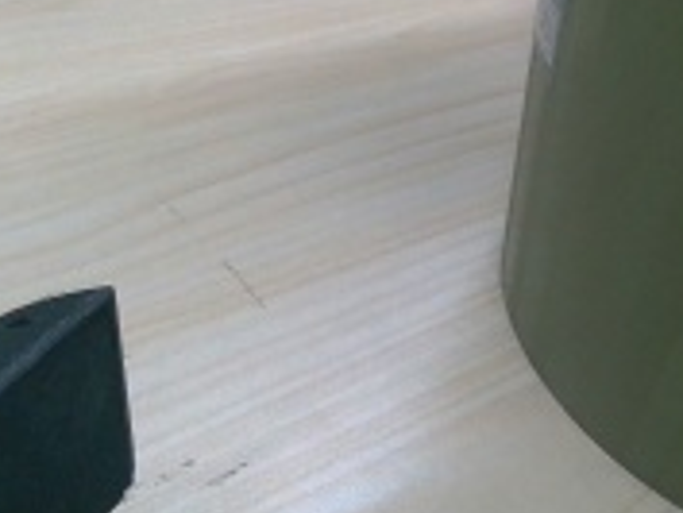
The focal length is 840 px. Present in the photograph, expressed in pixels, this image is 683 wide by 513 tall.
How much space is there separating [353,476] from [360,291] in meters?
0.055

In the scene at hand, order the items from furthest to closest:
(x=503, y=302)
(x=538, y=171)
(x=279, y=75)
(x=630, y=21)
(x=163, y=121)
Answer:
(x=279, y=75)
(x=163, y=121)
(x=503, y=302)
(x=538, y=171)
(x=630, y=21)

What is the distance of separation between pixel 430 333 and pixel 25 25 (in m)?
0.191

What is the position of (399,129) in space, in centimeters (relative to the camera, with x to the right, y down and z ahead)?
(2.0, -4.1, 27.2)

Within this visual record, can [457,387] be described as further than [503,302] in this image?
No

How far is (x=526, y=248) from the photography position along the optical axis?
0.186 meters

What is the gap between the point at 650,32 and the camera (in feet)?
0.416

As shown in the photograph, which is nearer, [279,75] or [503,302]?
[503,302]

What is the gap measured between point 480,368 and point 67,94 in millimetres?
158

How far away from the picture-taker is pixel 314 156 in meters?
0.256

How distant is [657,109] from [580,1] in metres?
0.026

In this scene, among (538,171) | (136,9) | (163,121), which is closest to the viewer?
(538,171)

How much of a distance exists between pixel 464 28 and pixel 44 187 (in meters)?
0.181

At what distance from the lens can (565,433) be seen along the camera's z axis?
18.0cm

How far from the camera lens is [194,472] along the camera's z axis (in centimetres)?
16.7

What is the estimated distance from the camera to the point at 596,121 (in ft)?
0.478

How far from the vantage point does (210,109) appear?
0.888ft

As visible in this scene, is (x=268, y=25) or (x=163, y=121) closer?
(x=163, y=121)

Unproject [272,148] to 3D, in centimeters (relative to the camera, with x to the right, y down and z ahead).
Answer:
(-2.0, -3.2, 25.6)

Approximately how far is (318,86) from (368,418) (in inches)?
5.59

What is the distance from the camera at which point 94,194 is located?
0.762ft

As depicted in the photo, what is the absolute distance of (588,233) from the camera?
6.19 inches

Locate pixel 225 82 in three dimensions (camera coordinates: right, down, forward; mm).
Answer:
(-37, -58, 284)
